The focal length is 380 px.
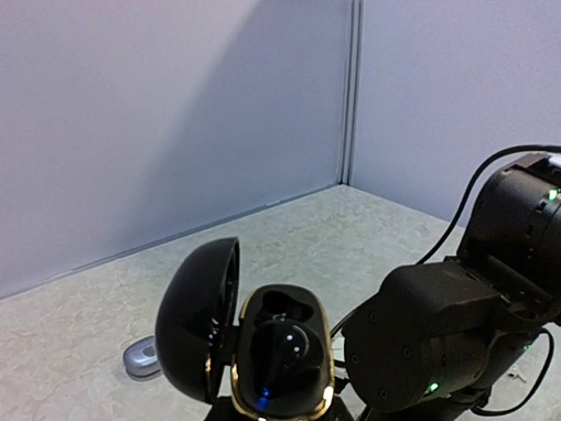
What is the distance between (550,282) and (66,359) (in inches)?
19.89

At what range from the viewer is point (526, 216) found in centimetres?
17.0

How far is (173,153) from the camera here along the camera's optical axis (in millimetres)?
701

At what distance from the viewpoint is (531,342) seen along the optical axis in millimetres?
177

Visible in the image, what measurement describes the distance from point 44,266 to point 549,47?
3.565 ft

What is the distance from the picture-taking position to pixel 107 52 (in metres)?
0.546

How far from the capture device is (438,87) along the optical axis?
83.4 cm

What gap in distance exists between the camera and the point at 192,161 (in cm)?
73.7

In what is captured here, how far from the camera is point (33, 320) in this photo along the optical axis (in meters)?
0.461

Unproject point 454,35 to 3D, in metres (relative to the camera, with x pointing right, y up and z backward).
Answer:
(0.413, 0.417, -0.762)

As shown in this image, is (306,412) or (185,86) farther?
(185,86)

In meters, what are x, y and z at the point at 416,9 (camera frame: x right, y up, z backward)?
(0.340, 0.506, -0.811)

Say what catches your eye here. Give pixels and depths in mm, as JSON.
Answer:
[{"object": "black charging case", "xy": [278, 368], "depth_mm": 72}]

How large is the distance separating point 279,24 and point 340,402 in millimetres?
832

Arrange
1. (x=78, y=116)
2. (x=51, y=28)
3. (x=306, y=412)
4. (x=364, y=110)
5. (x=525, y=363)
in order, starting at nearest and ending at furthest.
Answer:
1. (x=306, y=412)
2. (x=525, y=363)
3. (x=51, y=28)
4. (x=78, y=116)
5. (x=364, y=110)

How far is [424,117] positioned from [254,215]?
493 millimetres

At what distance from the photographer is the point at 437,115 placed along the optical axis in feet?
2.815

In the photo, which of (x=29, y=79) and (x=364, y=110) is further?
(x=364, y=110)
